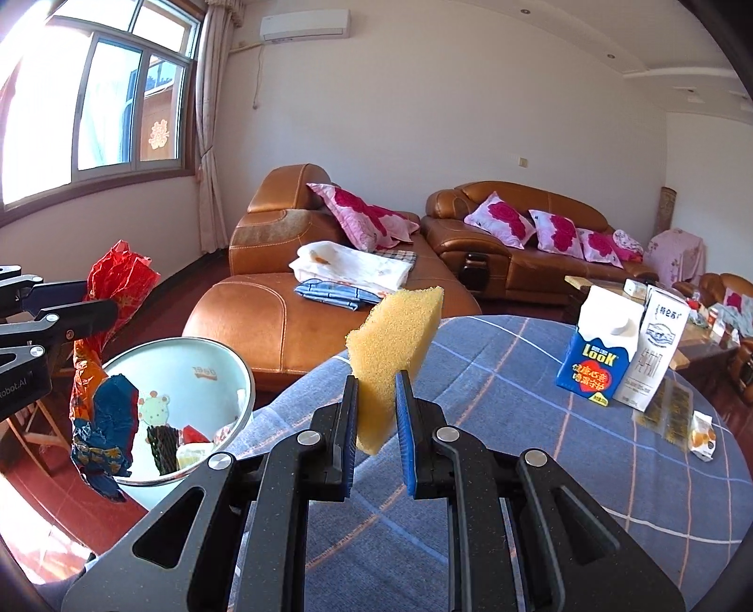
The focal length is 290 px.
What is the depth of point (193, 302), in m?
1.755
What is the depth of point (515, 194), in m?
2.168
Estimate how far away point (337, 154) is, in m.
2.272
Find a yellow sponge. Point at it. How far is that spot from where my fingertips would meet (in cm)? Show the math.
Where the fingertips would meet: at (374, 389), depth ~ 12.9 cm
Yellow sponge: at (396, 334), depth ~ 13.6 cm
Forward = object depth - fingertip depth = 13.6 - 12.9 = 0.7 cm
Right of the fingertips ~ 1.0 cm
Down from the fingertips ~ -2.5 cm
Total distance = sqrt(forward**2 + right**2 + down**2) = sqrt(0.7**2 + 1.0**2 + (-2.5)**2) = 2.8 cm
